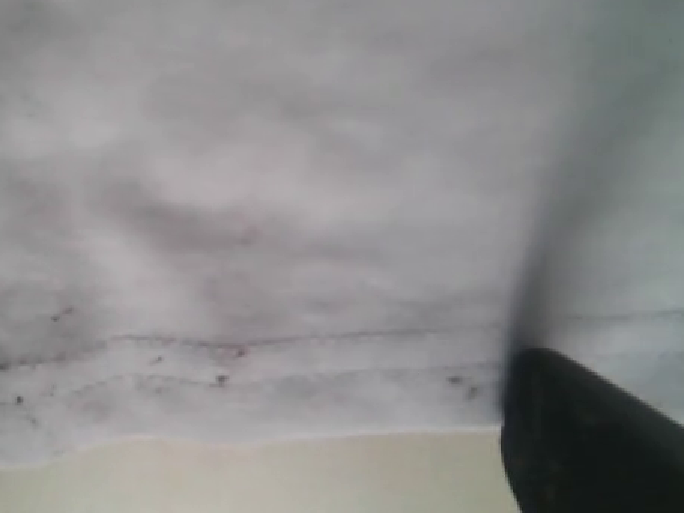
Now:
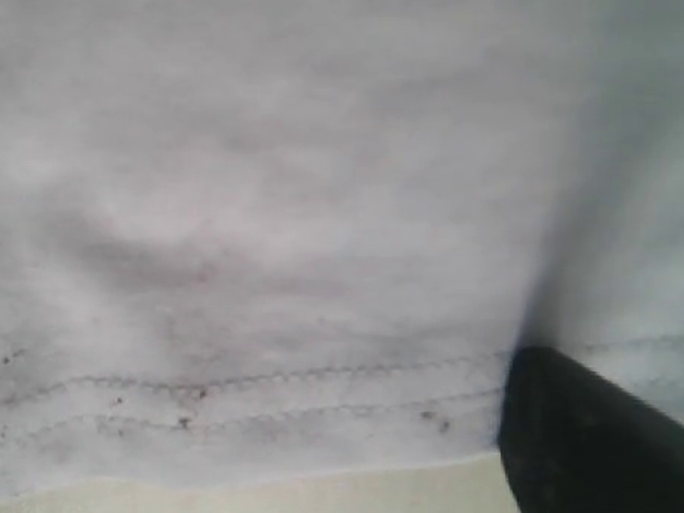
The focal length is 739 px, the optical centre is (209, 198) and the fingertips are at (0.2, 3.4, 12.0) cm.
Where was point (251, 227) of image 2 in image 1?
[291, 195]
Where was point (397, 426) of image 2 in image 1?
[427, 389]
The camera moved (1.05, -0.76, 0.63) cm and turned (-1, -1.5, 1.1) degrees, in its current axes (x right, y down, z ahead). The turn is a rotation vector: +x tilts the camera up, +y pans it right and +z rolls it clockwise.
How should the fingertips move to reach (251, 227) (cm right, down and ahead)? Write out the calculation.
In image 1: (291, 195)
Lens distortion: small
With the camera's turn undone = (291, 195) rotated by (1, 1.5, -1.1) degrees = (310, 180)
Shift in x = 310 - 251 = 59 px
Pixels from centre = 310 - 209 = 101 px
Depth = (focal length * move right - pixels from centre * move ahead) / shift = (739 * 1.05 - 101 * 0.63) / 59 = (775.95 - 63.63) / 59 = 712.32 / 59 = 12.1 cm
Right of the camera = (x - centre x) * depth / focal length = (251 - 209) * 12.1 / 739 = 0.7 cm
Down from the camera = (y - centre y) * depth / focal length = (227 - 198) * 12.1 / 739 = 0.5 cm
Offset = (right, down, depth) - fingertips = (0.7, 0.5, 12.1) - (0.2, 3.4, 12.0) = (0.5, -2.9, 0.1) cm
Is that point where the fingertips would close? no
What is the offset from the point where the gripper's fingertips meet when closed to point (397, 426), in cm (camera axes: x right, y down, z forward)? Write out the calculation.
In image 1: (427, 389)
Lens distortion: small
With the camera's turn undone = (427, 389) rotated by (1, 1.5, -1.1) degrees = (451, 372)
Shift in x = 451 - 397 = 54 px
Pixels from centre = 451 - 209 = 242 px
Depth = (focal length * move right - pixels from centre * move ahead) / shift = (739 * 1.05 - 242 * 0.63) / 54 = (775.95 - 152.46) / 54 = 623.49 / 54 = 11.5 cm
Right of the camera = (x - centre x) * depth / focal length = (397 - 209) * 11.5 / 739 = 2.9 cm
Down from the camera = (y - centre y) * depth / focal length = (426 - 198) * 11.5 / 739 = 3.5 cm
Offset = (right, down, depth) - fingertips = (2.9, 3.5, 11.5) - (0.2, 3.4, 12.0) = (2.7, 0.1, -0.5) cm
Is that point where the fingertips would close? maybe
